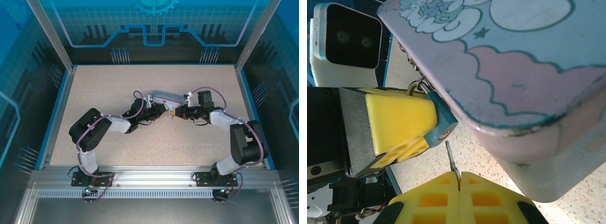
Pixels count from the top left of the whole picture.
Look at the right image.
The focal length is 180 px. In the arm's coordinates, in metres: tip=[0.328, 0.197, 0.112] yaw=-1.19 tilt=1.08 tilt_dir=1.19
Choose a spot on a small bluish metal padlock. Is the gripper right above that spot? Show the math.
Small bluish metal padlock: at (441, 125)
Going straight down, the gripper lands at: (558, 167)
Error right in the image ≈ -0.007 m
Error up in the image ≈ 0.029 m
Image right, in the arm's axes = (cos(yaw), sin(yaw)) = (cos(-1.19), sin(-1.19)) = (0.372, -0.928)
Image up, in the arm's axes = (-sin(yaw), cos(yaw)) = (0.928, 0.372)
Move = error right · image right + error up · image up = -0.007 · (0.372, -0.928) + 0.029 · (0.928, 0.372) = (0.024, 0.017) m
New position = tip + move = (0.328, 0.197) + (0.024, 0.017) = (0.352, 0.214) m
Distance to move = √(0.024² + 0.017²) = 0.029 m
Lined up (within 0.02 m)? 0.029 ≥ 0.02, so no
